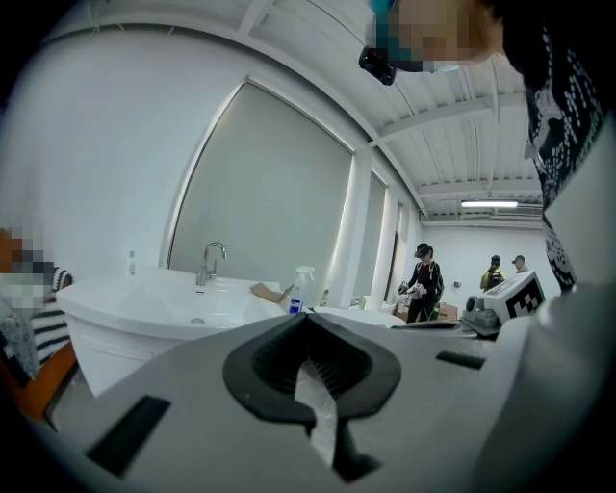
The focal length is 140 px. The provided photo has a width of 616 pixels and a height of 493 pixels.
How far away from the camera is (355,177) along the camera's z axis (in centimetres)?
176.8

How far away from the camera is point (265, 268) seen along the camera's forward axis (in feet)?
3.92

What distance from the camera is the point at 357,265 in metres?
1.70

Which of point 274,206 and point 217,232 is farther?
point 274,206

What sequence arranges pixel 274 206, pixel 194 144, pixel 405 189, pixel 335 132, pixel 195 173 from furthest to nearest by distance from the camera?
pixel 405 189, pixel 335 132, pixel 274 206, pixel 195 173, pixel 194 144

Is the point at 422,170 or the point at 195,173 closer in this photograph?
the point at 195,173

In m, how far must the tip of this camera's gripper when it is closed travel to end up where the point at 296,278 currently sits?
0.58

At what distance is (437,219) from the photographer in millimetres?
3303

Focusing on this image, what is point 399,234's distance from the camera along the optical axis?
2908 millimetres

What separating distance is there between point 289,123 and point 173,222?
1.37 m

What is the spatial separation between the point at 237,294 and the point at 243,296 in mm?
41

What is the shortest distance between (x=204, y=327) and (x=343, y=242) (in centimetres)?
156.6

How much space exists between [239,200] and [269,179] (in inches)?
12.67

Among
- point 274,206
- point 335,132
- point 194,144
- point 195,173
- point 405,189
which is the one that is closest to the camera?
point 194,144

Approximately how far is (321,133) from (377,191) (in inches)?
55.09

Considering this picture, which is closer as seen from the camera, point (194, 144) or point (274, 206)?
point (194, 144)

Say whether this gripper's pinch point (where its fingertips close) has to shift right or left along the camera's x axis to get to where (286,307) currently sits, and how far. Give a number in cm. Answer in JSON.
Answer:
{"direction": "left", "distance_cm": 11.4}

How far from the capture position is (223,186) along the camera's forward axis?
37.21 inches

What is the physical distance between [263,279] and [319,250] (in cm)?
66.6

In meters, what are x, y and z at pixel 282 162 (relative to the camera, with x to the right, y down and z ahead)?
(-0.215, -0.760, 1.217)

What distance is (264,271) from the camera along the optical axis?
1190 millimetres

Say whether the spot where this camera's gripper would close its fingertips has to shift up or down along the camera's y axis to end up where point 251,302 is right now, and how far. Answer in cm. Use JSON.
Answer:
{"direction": "down", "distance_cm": 27.1}

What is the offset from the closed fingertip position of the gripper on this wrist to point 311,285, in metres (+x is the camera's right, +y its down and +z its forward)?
(0.049, 0.379, 1.410)

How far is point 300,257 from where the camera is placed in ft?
4.64

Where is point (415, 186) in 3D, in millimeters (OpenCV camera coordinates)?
(2417, -1305, 2644)

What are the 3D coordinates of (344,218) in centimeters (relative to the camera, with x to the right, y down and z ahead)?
(47.4, -33.9, 176.3)

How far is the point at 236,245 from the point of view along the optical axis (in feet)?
3.40
